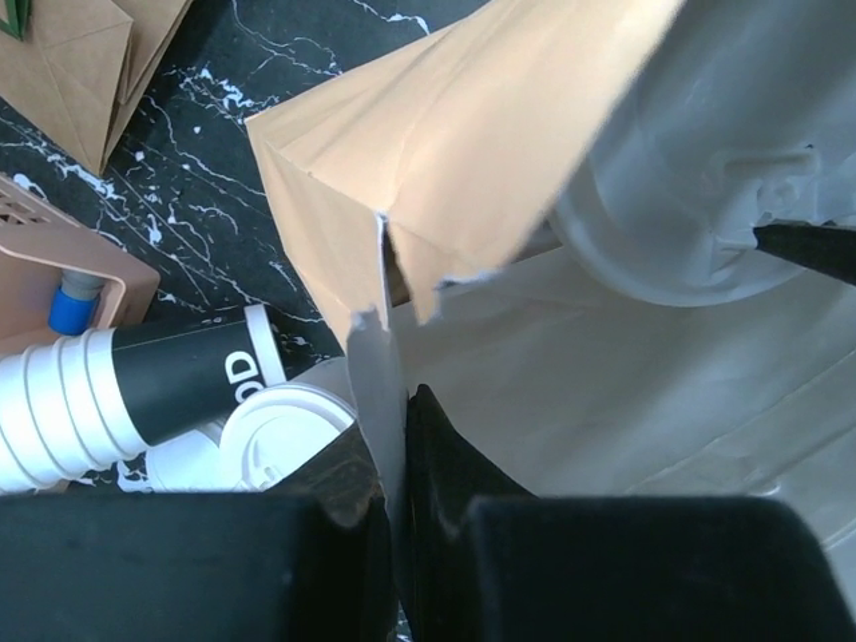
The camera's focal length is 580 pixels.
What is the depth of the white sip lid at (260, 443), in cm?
33.2
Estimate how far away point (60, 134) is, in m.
0.38
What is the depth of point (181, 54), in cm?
38.7
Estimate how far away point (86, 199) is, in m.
0.42
